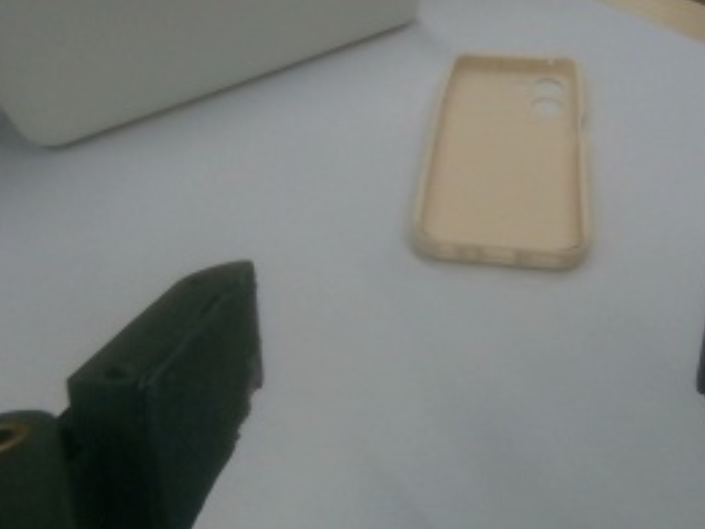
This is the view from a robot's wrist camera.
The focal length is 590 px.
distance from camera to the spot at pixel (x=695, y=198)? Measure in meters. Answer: Approximately 0.272 m.
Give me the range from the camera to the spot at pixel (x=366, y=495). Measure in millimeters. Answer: Looks like 200 mm.
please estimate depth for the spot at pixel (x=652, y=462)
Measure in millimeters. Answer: The depth is 192 mm.
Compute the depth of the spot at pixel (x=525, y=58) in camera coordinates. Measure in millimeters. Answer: Around 355 mm.
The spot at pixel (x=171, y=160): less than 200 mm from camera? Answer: No
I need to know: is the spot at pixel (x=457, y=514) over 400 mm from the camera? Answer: No
